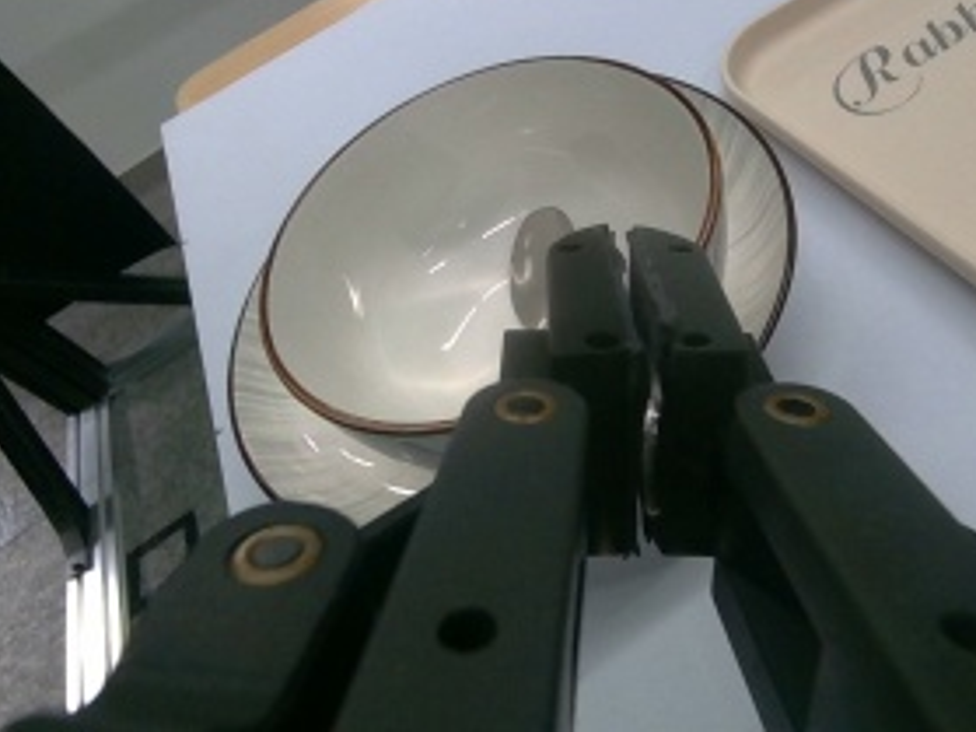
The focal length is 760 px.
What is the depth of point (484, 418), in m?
0.077
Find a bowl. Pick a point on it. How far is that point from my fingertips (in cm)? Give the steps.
Where the fingertips would meet: pixel (600, 279), depth ≈ 10.8 cm
Bowl: pixel (568, 134), depth ≈ 21.8 cm
Ahead = object depth − fingertip depth = 21.8 − 10.8 = 11.0 cm
Right of the fingertips ≈ -0.4 cm
Down from the fingertips ≈ -4.6 cm
Straight-line distance = √(ahead² + right² + down²) = √(11.0² + (-0.4)² + (-4.6)²) = 11.9 cm
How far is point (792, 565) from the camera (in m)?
0.065
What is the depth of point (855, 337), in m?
0.214
